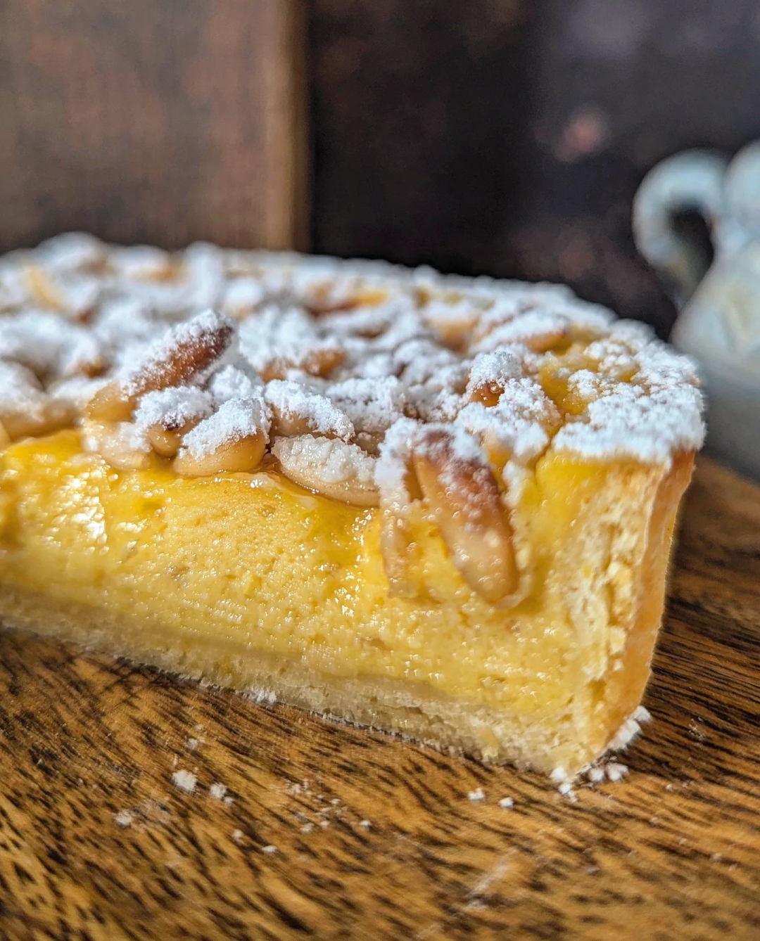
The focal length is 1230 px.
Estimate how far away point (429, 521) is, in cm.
9.7
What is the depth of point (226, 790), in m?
0.096
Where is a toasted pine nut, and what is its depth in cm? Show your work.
Location: (470, 520)
Edges: (436, 443), (506, 598)
Size in the image = √((506 - 436)² + (598 - 443)²) = 170 px
Actual size ≈ 1.3 cm
Depth = focal length · actual size / size in the image = 1230 · 1.3 / 170 = 9.4 cm
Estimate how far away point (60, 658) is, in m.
0.111
